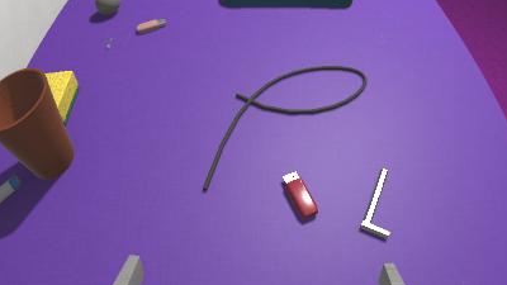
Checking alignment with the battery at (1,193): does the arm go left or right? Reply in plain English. To bring the tool in line with the battery at (1,193), nudge it left.
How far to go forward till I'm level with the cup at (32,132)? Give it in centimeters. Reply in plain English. Only counting the approach direction, the cup at (32,132) is forward of the fingertip plane by 14.2 cm.
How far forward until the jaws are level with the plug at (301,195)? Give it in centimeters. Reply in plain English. Projected onto the approach axis, the distance from the fingertips to the plug at (301,195) comes to 17.1 cm.
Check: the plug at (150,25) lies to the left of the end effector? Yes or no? Yes
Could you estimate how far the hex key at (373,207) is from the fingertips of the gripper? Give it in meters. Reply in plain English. The separation between the fingertips and the hex key at (373,207) measures 0.210 m.
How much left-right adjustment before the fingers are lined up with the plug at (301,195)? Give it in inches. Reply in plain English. The off-center distance of the plug at (301,195) from the gripper centerline is 1.2 in right.
